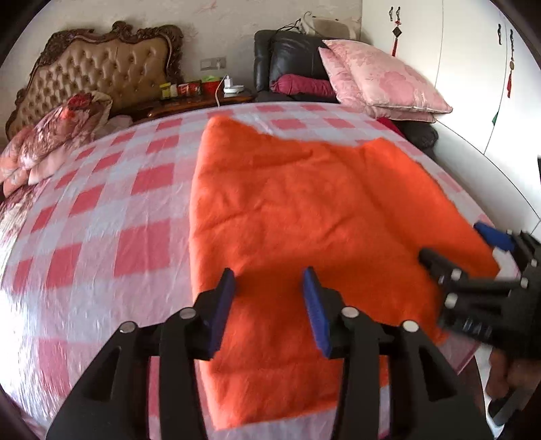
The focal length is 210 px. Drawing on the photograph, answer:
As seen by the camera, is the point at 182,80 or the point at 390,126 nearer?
the point at 390,126

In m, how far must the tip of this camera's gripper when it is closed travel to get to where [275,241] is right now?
0.02

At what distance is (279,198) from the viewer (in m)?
0.16

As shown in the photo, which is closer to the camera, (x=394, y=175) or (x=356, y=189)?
(x=356, y=189)

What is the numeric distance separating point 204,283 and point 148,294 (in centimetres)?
5.3

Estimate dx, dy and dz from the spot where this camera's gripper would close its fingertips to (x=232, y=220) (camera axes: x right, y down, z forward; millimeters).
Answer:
(-27, -36, 20)

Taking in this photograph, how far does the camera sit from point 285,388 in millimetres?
74

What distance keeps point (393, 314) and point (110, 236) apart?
0.24 metres

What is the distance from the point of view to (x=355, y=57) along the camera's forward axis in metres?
0.65

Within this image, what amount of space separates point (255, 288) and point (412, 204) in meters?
0.17

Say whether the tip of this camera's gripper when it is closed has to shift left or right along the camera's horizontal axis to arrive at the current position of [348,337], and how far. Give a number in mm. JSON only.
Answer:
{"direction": "right", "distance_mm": 29}

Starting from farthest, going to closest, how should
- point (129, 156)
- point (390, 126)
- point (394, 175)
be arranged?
point (390, 126), point (129, 156), point (394, 175)

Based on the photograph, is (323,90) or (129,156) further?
(323,90)

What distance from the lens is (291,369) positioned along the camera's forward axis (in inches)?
3.27

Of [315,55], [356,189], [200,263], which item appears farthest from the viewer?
[315,55]

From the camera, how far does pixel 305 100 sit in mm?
815

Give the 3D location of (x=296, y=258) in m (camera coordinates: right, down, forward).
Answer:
(0.017, 0.022, 0.130)

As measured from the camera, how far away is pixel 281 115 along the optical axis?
0.39m

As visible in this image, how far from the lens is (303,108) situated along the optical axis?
43.9cm

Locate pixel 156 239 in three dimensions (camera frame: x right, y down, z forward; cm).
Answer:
(-10.1, 1.5, 16.5)

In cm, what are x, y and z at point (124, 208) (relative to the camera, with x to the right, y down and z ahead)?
(-16.2, -1.6, 19.2)

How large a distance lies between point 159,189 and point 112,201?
0.07m

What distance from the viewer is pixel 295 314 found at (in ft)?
0.35

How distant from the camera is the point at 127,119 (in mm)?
1043

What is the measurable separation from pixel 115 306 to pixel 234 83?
59.86 inches

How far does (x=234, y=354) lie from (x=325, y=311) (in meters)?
0.05

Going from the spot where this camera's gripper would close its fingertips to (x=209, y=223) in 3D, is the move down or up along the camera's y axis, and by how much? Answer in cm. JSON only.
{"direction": "up", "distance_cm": 3.4}
